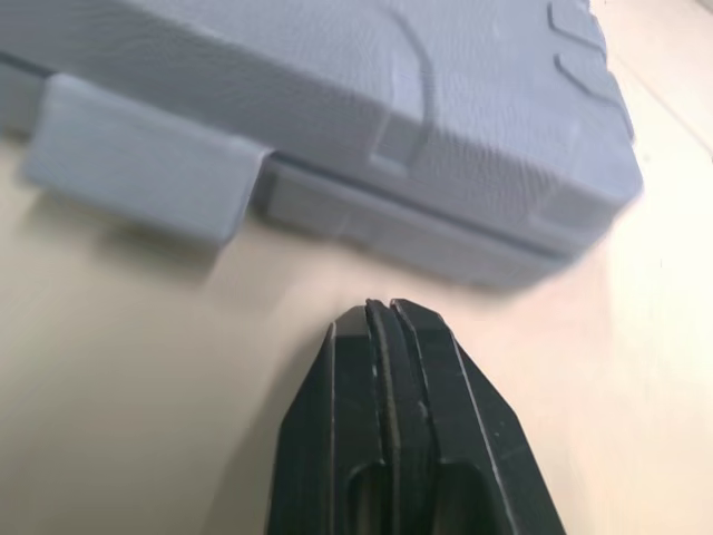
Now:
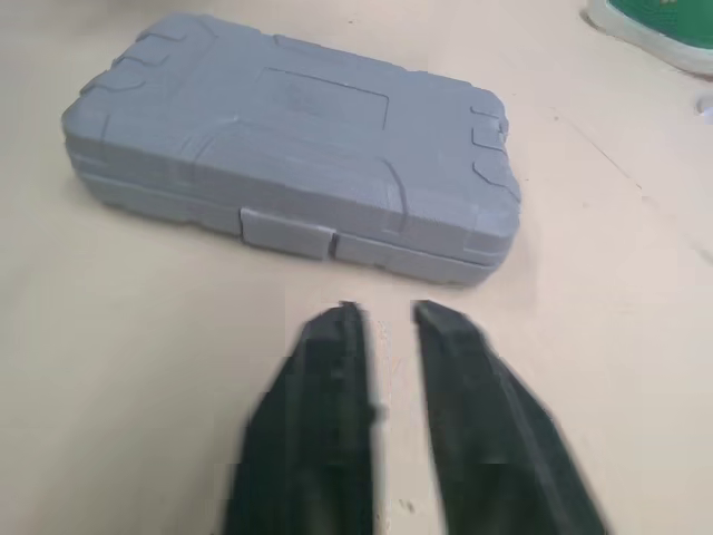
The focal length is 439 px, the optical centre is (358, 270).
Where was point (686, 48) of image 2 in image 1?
out of view
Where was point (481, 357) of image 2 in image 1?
on the gripper
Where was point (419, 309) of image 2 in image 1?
on the gripper
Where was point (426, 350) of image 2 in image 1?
on the gripper
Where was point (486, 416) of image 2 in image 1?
on the gripper
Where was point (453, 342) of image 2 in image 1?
on the gripper
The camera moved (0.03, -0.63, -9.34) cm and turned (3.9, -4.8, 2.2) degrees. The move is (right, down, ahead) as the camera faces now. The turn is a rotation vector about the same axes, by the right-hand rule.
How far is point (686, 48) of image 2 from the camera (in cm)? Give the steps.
Match in image 1: out of view, so can't triangulate
Depth by eye ≈ 46.3 cm
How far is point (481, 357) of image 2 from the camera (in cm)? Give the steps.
Match in image 1: it moves with the camera, so can't triangulate
Depth by eye ≈ 7.4 cm
